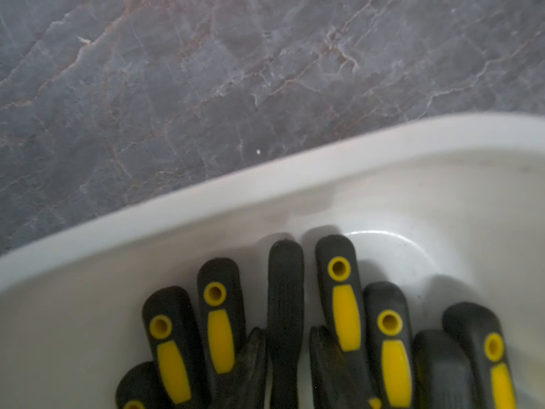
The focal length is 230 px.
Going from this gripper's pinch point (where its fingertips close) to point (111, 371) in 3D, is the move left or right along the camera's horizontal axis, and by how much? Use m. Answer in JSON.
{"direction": "left", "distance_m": 0.077}

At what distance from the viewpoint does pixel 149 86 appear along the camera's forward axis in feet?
0.388

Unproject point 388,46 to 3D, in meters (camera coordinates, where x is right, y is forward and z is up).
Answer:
(0.054, 0.103, 0.068)

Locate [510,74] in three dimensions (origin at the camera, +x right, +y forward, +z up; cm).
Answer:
(10.5, 9.4, 5.4)

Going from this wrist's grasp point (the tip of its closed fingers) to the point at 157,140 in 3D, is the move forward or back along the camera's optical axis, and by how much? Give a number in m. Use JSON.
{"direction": "forward", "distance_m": 0.021}

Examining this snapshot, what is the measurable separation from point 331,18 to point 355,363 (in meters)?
0.138

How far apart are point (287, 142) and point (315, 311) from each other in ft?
0.230

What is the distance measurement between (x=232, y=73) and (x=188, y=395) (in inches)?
5.04

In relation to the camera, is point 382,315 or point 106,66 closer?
point 382,315

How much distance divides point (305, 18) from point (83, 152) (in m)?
0.125

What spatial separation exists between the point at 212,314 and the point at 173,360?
0.021m

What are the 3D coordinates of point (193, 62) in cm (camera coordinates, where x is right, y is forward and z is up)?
(-3.8, 11.6, 6.5)

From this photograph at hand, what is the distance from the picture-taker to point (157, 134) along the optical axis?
11.6 centimetres

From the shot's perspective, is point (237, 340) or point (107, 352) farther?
point (107, 352)

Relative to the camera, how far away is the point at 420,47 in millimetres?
100

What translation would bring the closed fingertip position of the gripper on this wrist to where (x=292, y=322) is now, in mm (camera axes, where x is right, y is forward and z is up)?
(1, -13, 12)

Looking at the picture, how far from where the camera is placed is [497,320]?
7.5 centimetres

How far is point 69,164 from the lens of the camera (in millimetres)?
121

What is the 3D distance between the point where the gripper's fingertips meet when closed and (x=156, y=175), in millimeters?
92

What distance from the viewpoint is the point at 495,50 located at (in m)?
0.096

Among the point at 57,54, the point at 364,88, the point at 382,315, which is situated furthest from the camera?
the point at 57,54

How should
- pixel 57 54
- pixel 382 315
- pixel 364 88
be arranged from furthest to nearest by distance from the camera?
pixel 57 54
pixel 364 88
pixel 382 315

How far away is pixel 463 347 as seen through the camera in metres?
0.075

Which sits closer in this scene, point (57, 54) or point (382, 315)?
point (382, 315)

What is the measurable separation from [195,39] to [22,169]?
0.107 metres

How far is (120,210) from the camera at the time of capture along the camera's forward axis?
0.378 ft

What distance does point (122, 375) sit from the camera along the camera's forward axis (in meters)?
0.104
